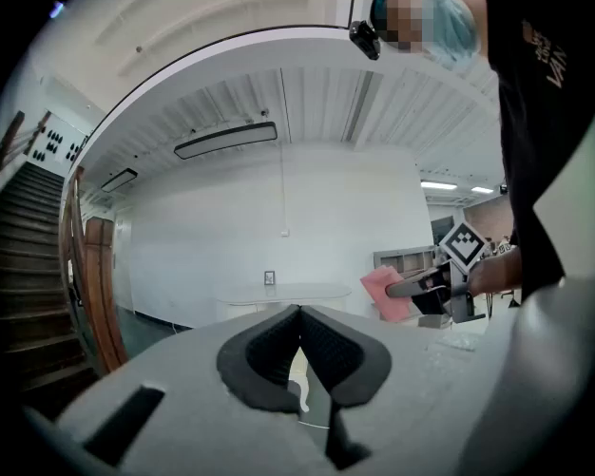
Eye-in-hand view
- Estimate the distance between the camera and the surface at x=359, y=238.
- Approximately 5.0 feet.
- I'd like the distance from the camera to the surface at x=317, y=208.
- Approximately 5.3 feet.
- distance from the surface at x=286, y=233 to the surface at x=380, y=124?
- Approximately 5.9 feet.
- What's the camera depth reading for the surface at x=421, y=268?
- Approximately 4.3 feet.
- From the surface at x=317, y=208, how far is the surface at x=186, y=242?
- Approximately 5.8 feet.
